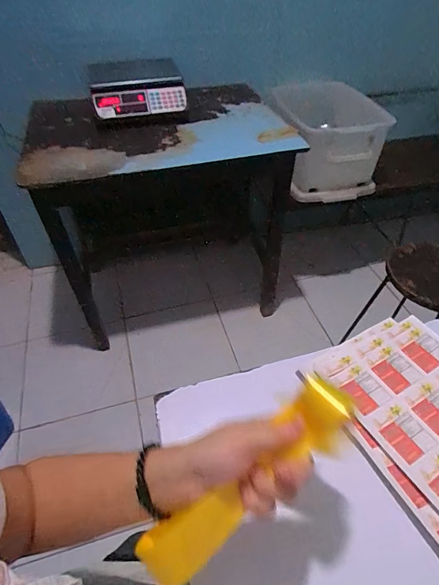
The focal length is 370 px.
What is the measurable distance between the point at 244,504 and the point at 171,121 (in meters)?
1.197

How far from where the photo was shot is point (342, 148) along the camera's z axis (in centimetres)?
124.5

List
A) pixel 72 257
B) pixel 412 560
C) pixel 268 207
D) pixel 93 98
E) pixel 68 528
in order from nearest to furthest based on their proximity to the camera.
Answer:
pixel 68 528, pixel 412 560, pixel 93 98, pixel 268 207, pixel 72 257

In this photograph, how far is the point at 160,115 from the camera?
1.175m

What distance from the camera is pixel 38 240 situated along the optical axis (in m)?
1.789

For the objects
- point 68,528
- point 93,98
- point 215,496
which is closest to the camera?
point 215,496

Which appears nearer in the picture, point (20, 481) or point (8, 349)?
point (20, 481)

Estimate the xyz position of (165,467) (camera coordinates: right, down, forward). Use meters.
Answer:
(-0.047, 0.153, 0.321)

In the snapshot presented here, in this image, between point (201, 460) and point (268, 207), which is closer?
point (201, 460)

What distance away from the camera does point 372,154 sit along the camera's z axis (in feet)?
4.239

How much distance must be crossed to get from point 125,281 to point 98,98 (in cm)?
70.3

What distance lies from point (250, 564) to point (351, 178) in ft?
4.196

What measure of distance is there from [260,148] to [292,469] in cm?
91.2

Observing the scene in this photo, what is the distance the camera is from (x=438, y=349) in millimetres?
574

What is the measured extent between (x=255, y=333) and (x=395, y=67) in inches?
50.91

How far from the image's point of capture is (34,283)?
180.1 centimetres

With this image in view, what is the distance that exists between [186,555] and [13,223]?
5.972 feet

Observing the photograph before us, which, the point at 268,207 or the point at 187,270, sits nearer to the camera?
the point at 268,207

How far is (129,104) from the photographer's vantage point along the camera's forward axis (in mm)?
1194

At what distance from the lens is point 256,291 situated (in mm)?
1618

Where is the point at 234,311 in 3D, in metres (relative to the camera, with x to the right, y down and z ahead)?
(0.068, 0.087, 1.659)

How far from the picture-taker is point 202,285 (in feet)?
5.302

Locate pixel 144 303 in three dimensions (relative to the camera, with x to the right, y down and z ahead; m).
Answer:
(-0.333, 0.050, 1.630)
